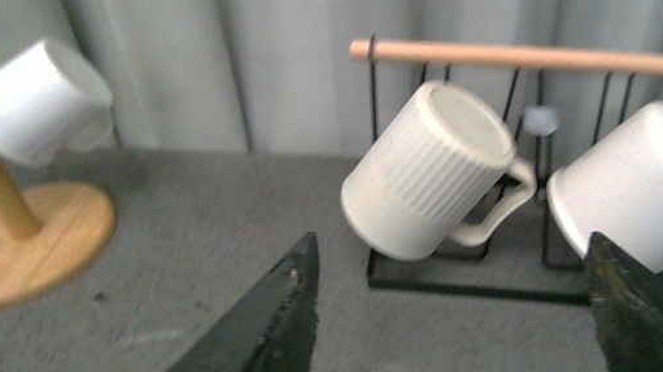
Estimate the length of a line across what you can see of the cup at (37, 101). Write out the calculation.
Physical size ≈ 6.7 cm
Endpoints: (11, 61), (66, 144)
Size in the image = √((66 − 11)² + (144 − 61)²) = 100 px
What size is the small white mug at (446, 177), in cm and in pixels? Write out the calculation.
Physical size ≈ 11.7 cm
Endpoints: (385, 254), (496, 116)
Size in the image = √((496 − 385)² + (254 − 116)²) = 177 px
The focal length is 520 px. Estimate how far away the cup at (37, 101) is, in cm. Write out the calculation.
Distance = focal length × physical size ÷ size in the image = 520 × 6.7 ÷ 100 = 34.8 cm
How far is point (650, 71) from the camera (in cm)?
33.0
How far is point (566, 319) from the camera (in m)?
0.374
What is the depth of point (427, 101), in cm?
31.0
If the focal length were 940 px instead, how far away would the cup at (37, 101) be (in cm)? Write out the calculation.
Distance = focal length × physical size ÷ size in the image = 940 × 6.7 ÷ 100 = 63.0 cm
